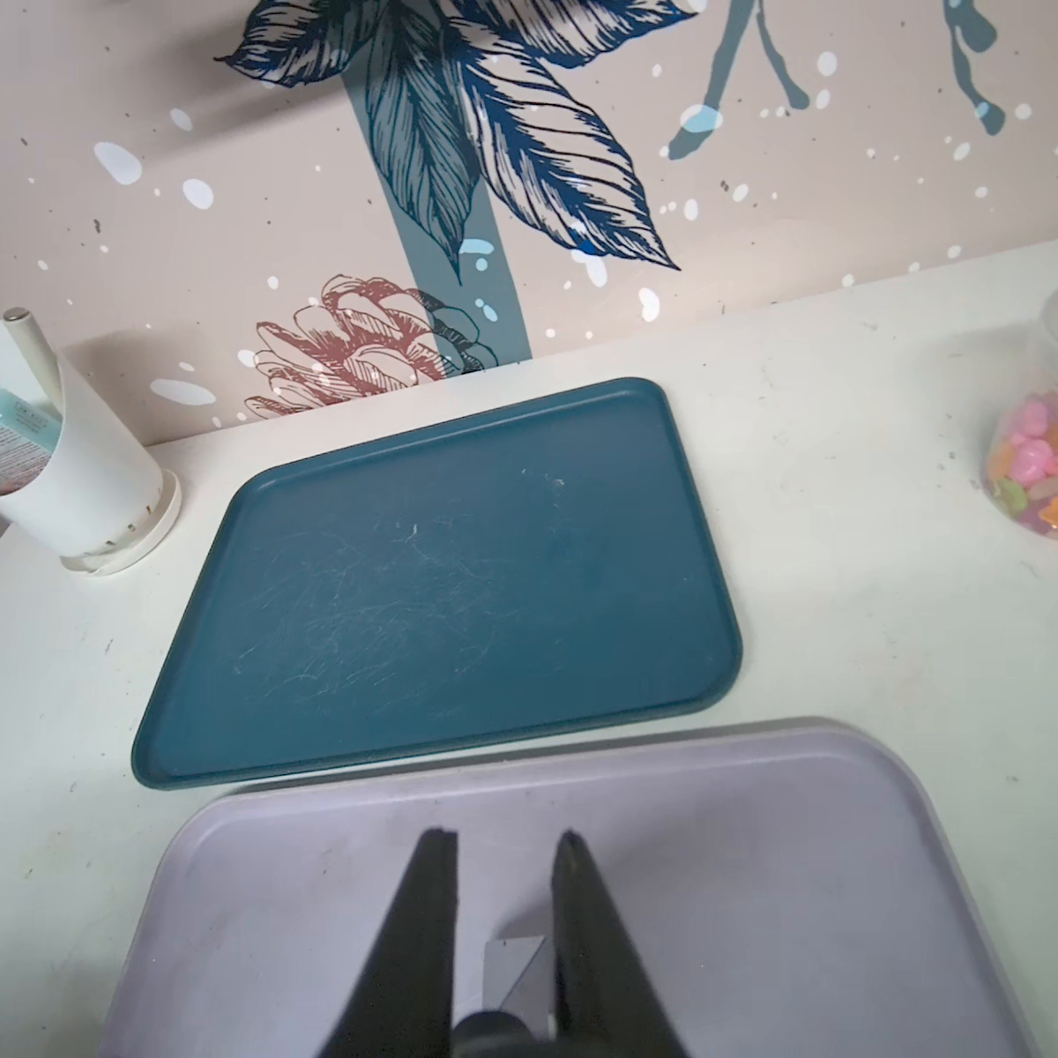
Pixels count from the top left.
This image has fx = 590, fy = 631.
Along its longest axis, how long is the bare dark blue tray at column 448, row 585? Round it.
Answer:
Looks like 38 cm.
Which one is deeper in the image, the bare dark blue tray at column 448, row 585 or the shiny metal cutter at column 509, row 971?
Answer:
The bare dark blue tray is further.
